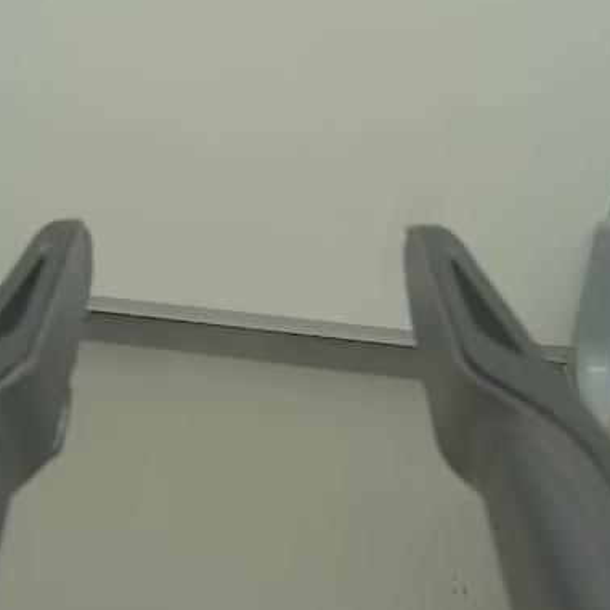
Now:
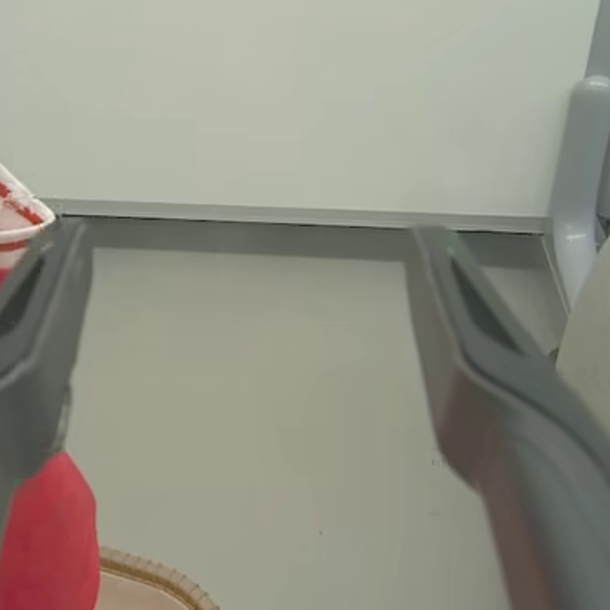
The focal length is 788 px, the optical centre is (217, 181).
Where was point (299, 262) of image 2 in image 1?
[320, 373]
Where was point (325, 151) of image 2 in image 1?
[352, 267]
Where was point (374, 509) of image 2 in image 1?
out of view
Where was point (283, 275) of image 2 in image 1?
[304, 385]
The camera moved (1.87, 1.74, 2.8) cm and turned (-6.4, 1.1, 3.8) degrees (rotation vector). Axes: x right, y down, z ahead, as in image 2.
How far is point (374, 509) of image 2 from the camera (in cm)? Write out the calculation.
Same point in image 1: out of view, so can't triangulate
Depth ≈ 60.9 cm
